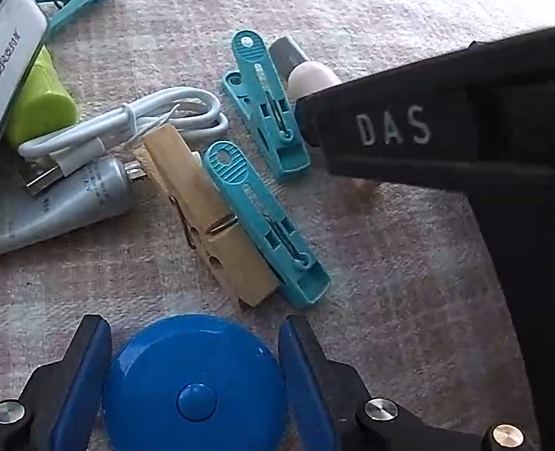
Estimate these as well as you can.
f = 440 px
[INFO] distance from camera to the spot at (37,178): 12 centimeters
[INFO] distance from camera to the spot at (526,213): 15 centimeters
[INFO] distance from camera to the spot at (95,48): 17 centimeters
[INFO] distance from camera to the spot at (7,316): 11 centimeters
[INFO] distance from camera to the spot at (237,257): 12 centimeters
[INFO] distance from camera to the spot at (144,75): 17 centimeters
